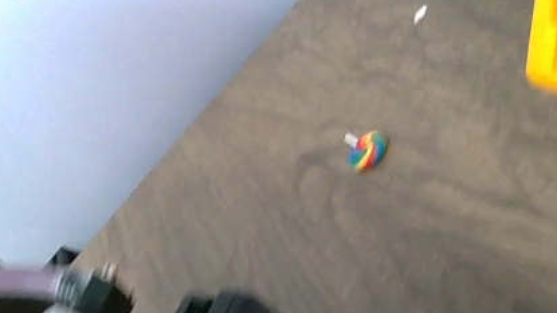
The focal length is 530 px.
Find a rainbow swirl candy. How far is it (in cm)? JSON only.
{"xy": [372, 145], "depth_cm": 34.1}
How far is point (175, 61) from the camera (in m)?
0.60
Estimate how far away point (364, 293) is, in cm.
29.4
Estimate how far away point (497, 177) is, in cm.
27.1
